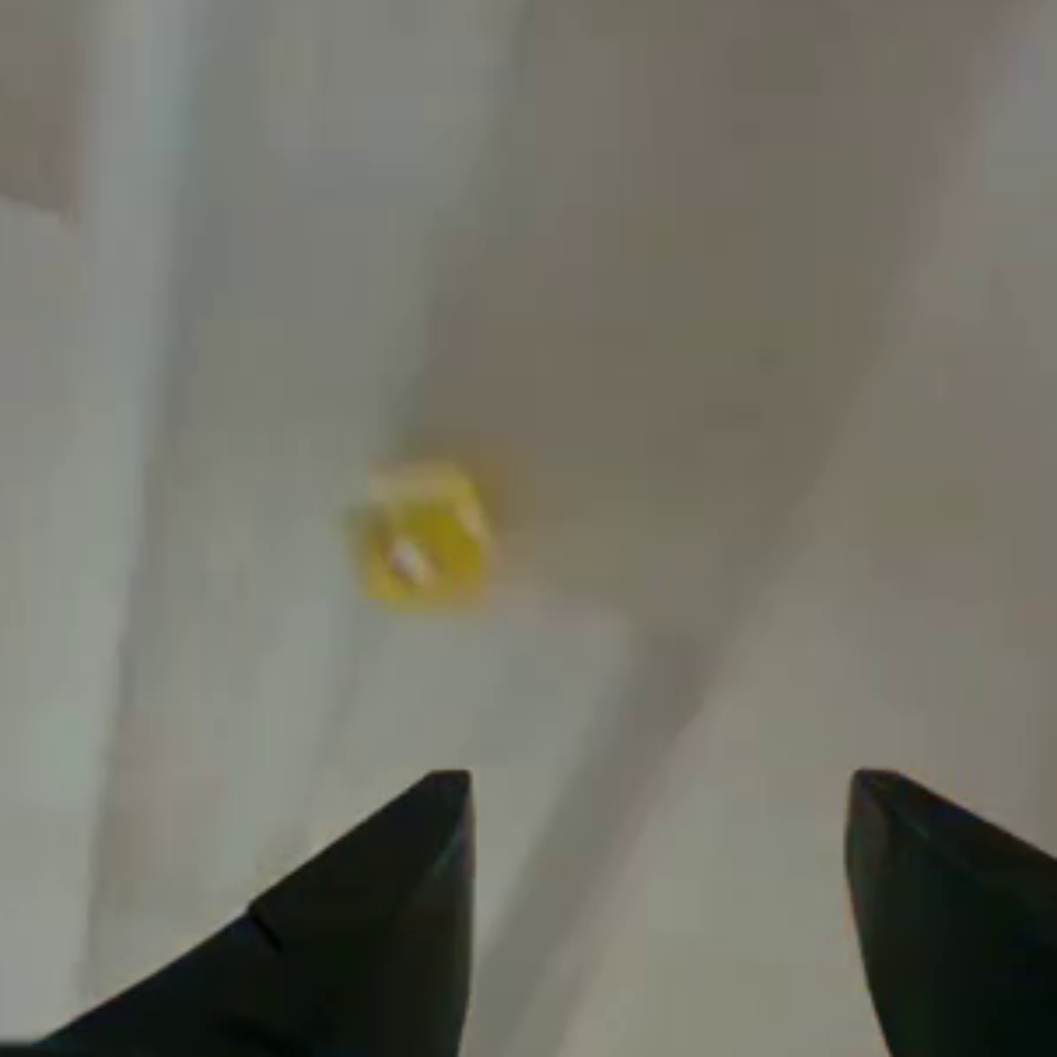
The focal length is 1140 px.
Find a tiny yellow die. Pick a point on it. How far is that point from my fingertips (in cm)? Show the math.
Where the fingertips would meet: pixel (651, 825), depth: about 11.0 cm
Tiny yellow die: pixel (421, 537), depth: about 15.1 cm
Ahead = object depth - fingertip depth = 15.1 - 11.0 = 4.1 cm
Right of the fingertips: about -2.7 cm
Down from the fingertips: about -3.1 cm
Distance = sqrt(ahead^2 + right^2 + down^2) = sqrt(4.1^2 + (-2.7)^2 + (-3.1)^2) = 5.8 cm
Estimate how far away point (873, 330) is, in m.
0.137
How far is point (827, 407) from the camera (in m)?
0.141
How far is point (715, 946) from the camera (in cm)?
17.3
